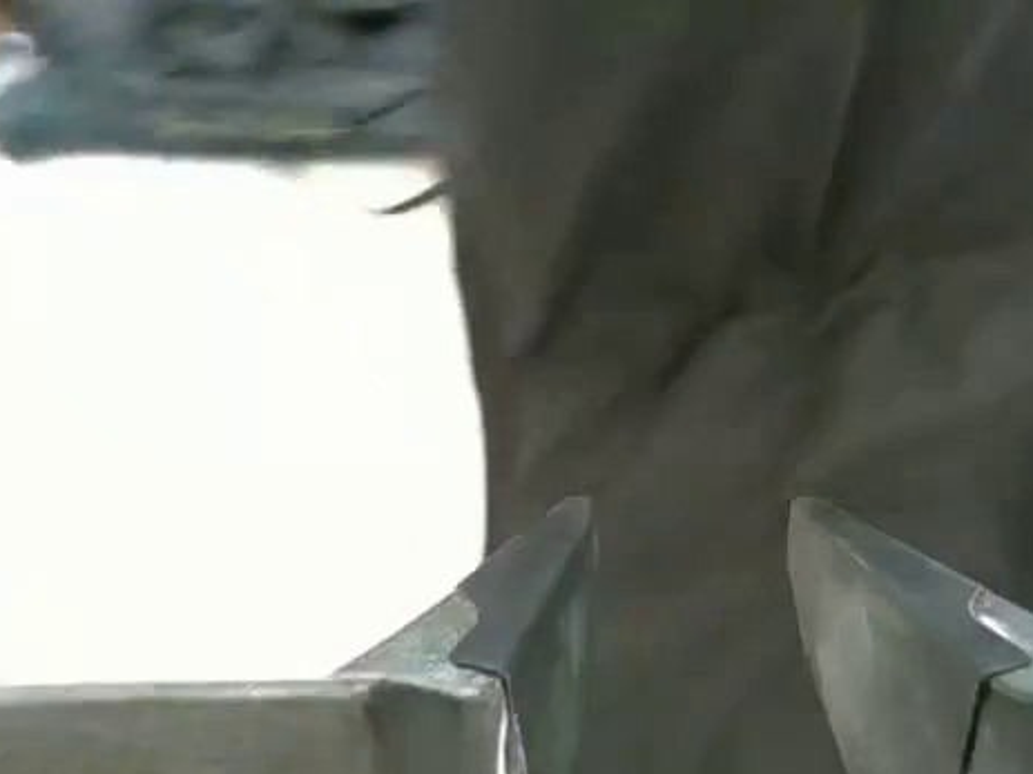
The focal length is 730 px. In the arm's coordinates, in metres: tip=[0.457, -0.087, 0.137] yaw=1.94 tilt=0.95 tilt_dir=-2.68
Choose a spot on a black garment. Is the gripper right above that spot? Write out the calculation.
Black garment: at (813, 297)
Going straight down, the gripper lands at: (713, 693)
Error right in the picture ≈ 0.044 m
Error up in the picture ≈ 0.129 m
Picture right, in the arm's axes = (cos(yaw), sin(yaw)) = (cos(1.94), sin(1.94)) = (-0.361, 0.933)
Picture up, in the arm's axes = (-sin(yaw), cos(yaw)) = (-0.933, -0.361)
Move = error right × picture right + error up × picture up = 0.044 × (-0.361, 0.933) + 0.129 × (-0.933, -0.361) = (-0.136, -0.006) m
Goal = tip + move = (0.457, -0.087) + (-0.136, -0.006) = (0.321, -0.093) m
Distance to move = √((-0.136)² + (-0.006)²) = 0.136 m
Lined up (within 0.02 m)? 0.136 ≥ 0.02, so no
